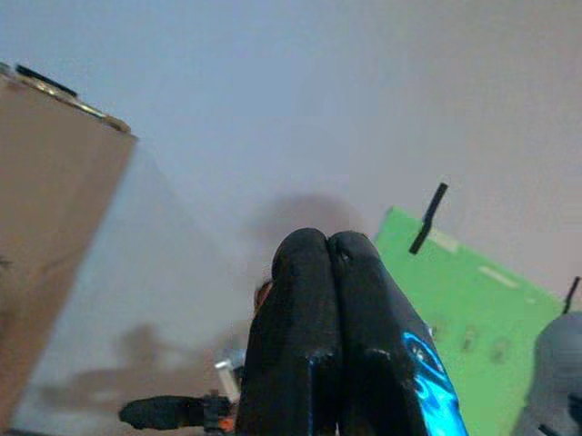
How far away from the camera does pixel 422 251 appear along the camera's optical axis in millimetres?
668

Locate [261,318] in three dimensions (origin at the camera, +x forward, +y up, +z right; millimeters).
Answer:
(71, -19, -6)

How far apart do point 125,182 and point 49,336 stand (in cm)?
22.9

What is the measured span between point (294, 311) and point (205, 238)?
48.7 centimetres

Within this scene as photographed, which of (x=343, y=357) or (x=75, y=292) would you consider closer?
(x=343, y=357)

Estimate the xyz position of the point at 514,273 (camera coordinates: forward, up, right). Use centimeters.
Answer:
(76.8, -11.6, 46.3)

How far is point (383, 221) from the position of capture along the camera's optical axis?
63.9 centimetres

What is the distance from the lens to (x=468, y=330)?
2.438 feet

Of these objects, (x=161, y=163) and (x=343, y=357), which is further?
(x=161, y=163)

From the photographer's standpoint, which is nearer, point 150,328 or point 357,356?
point 357,356

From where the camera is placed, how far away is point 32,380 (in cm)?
49.1

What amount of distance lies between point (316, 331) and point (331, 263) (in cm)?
2.0

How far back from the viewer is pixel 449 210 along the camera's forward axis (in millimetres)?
686

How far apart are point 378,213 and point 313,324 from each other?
23.30 inches

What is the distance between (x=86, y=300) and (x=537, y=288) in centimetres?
87.0

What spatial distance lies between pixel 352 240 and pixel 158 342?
53.4 centimetres

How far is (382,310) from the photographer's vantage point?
0.206 ft

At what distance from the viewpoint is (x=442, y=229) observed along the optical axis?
68.3 cm

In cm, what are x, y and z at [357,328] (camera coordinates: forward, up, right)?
(6.1, -1.8, 1.1)

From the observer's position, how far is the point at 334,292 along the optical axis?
70 millimetres

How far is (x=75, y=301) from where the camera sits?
0.492 meters
